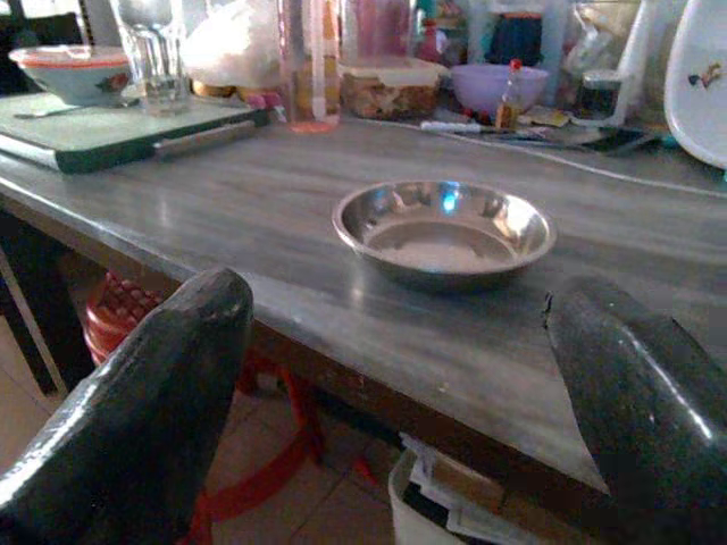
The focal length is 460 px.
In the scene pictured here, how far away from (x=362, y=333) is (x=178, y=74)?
0.517m

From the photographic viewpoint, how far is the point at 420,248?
316mm

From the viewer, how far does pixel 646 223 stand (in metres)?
0.363

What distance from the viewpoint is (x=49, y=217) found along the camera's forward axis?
0.404 m

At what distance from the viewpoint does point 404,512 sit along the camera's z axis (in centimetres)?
67.5

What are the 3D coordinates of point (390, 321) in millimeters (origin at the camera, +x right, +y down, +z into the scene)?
(13, 31, 249)

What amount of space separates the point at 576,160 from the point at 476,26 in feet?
1.258

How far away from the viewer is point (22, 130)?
52.2 centimetres

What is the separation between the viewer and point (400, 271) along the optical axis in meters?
0.261

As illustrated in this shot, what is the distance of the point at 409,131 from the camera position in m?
0.603

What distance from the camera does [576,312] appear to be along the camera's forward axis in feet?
0.283

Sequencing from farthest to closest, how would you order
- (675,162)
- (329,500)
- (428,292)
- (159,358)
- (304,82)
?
1. (329,500)
2. (304,82)
3. (675,162)
4. (428,292)
5. (159,358)

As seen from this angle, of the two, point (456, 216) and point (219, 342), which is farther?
point (456, 216)

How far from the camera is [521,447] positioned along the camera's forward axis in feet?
0.618

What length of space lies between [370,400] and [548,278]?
0.449 ft

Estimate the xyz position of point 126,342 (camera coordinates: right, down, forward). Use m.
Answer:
(-0.035, 0.011, 0.068)

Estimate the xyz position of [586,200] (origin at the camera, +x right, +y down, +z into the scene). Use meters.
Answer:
(0.192, -0.056, 0.402)

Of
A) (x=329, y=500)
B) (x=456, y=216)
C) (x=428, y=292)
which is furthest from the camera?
(x=329, y=500)

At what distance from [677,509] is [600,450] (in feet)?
0.060

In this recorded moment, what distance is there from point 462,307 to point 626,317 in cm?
18.6

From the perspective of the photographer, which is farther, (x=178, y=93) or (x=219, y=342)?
(x=178, y=93)

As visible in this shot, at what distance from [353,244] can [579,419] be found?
190 mm

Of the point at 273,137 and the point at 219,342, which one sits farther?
the point at 273,137
